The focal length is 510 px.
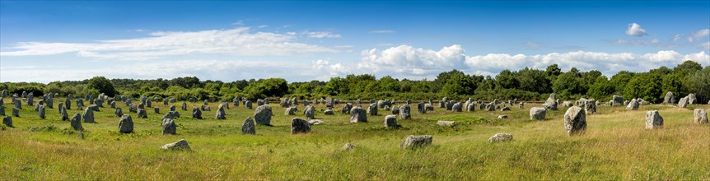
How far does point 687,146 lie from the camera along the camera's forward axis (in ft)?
53.5

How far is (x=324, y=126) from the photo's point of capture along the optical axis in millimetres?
34031

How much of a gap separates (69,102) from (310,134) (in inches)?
1387

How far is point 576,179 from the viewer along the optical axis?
12.1 metres

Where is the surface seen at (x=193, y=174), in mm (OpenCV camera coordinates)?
(-3918, 2044, 12289)

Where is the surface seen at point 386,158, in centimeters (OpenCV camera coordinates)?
(93, 200, 1496)

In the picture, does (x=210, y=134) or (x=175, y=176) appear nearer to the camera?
(x=175, y=176)

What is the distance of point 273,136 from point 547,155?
49.8 ft

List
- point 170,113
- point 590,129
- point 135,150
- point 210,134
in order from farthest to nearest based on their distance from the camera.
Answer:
point 170,113
point 210,134
point 590,129
point 135,150

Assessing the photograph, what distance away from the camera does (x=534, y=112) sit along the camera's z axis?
36.8 metres

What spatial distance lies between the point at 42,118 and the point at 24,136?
18.7 meters

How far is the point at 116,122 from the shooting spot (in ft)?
123

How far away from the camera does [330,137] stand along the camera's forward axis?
2523 centimetres

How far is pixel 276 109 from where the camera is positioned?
5638 centimetres

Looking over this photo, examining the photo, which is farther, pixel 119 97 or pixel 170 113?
pixel 119 97

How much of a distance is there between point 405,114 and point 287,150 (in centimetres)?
2177

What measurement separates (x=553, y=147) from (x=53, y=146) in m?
16.6

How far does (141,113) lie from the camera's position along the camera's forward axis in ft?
137

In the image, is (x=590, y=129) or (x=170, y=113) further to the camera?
(x=170, y=113)

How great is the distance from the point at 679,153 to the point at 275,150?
44.7 feet

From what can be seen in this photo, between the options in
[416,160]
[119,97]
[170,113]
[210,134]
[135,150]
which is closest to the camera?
[416,160]

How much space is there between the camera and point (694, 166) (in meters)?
13.2

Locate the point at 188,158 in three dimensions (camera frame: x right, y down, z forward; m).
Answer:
(-4.98, 2.03, 15.15)
